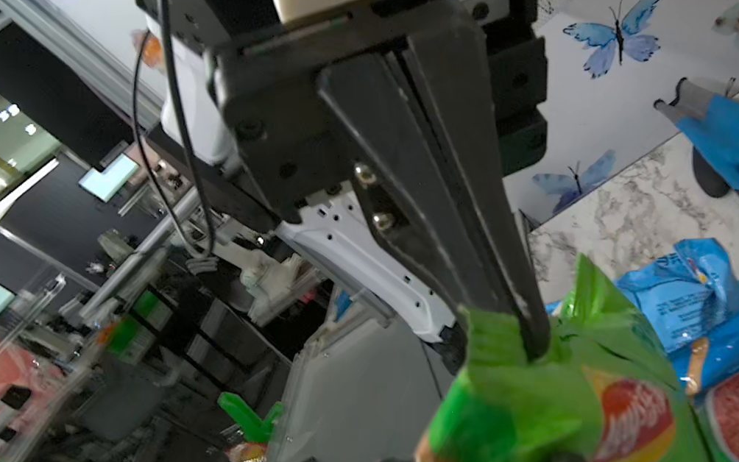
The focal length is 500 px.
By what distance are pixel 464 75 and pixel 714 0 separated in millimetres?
710

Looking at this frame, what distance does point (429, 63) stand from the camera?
0.112 m

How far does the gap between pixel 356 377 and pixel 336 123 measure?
81.5 centimetres

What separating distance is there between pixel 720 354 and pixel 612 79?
1.806ft

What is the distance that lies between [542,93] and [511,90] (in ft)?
0.045

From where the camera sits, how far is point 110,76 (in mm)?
704

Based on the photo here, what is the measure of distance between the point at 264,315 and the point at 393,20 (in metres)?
1.396

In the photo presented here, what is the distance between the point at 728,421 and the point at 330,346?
85.0cm

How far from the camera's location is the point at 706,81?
64.6 cm

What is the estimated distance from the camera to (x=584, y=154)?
742 millimetres

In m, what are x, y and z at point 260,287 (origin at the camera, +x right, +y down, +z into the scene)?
(-0.286, 0.145, 1.491)

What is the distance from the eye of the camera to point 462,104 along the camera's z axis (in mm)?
109

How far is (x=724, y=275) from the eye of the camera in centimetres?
28.3

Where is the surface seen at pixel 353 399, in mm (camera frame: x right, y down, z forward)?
(-16, 259, 854)

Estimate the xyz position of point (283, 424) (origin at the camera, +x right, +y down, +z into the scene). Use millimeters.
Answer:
(-147, 333, 982)

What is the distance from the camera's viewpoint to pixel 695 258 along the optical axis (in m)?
0.300

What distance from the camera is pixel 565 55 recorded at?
0.669m

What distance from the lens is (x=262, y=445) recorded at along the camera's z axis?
1.047m
